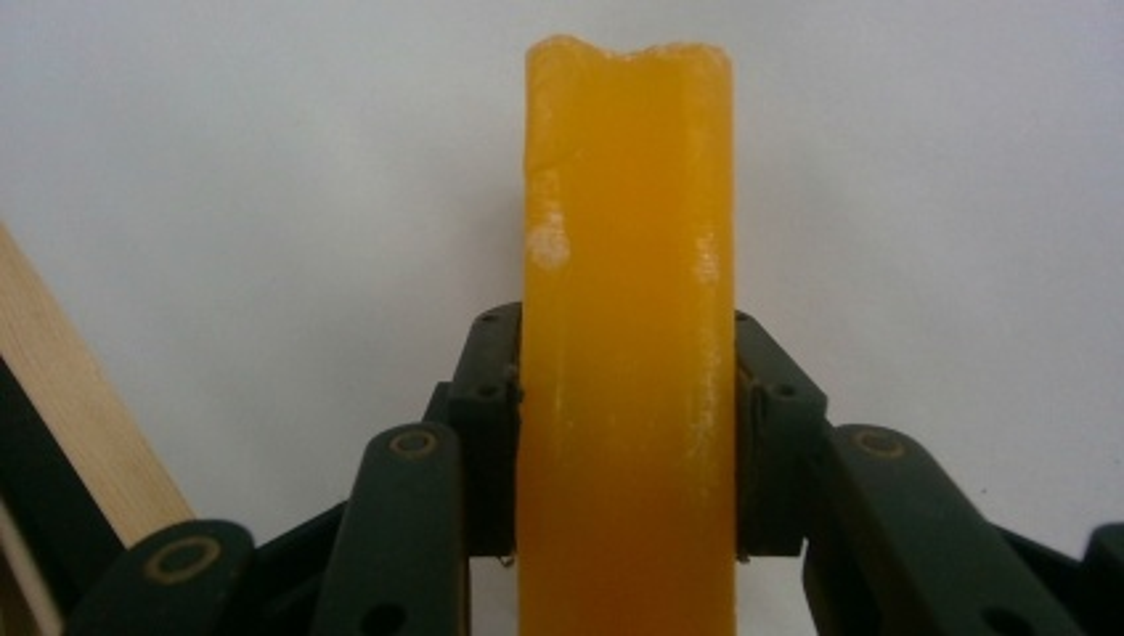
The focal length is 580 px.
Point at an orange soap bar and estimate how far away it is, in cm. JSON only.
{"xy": [626, 356], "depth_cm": 8.1}
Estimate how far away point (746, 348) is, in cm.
8.8
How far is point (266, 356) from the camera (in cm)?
14.2
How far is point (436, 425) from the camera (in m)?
0.075
